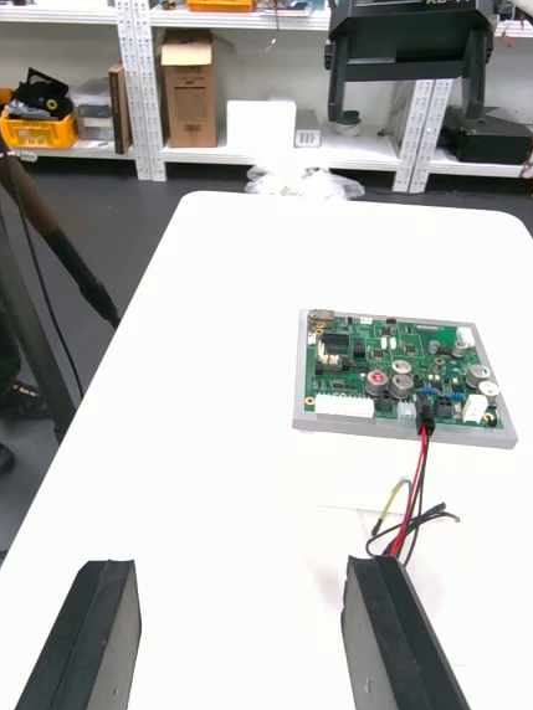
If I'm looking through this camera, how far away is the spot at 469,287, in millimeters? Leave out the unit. 855
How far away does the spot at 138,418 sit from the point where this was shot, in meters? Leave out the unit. 0.624
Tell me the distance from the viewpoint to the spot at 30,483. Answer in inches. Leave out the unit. 51.2
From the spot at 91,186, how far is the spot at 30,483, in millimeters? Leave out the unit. 1769
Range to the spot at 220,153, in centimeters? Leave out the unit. 254.8
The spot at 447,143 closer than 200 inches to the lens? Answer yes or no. yes
